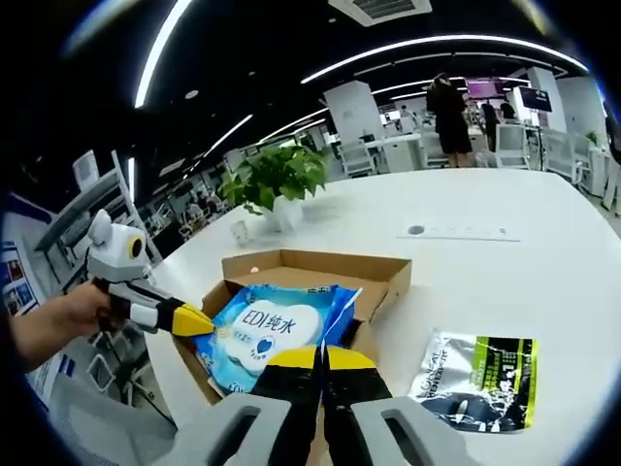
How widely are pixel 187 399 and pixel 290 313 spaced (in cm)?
29.3

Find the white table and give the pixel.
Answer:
(505,282)

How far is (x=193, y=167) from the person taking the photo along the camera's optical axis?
5.034 metres

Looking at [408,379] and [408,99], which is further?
[408,99]

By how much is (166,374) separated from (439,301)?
54.2cm

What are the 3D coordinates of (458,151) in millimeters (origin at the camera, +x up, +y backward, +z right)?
(1221, -1927, 1732)

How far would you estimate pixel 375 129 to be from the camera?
456.6 cm

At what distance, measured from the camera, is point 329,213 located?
0.731m

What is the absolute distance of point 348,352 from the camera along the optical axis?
9.5cm

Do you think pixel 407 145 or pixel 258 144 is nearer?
pixel 407 145

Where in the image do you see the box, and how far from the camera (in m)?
[321,277], 0.377 m

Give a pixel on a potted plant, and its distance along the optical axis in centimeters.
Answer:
[275,183], 60.9 centimeters

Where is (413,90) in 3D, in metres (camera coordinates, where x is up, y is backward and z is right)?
(4.691, -4.239, 2.773)

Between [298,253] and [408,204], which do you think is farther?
[408,204]

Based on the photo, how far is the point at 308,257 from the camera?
1.381 ft

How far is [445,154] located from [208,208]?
5.697 metres

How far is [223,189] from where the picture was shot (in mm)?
641

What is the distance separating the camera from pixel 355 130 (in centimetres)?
475.8

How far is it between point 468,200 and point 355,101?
5.454m

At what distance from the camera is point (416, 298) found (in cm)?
28.4
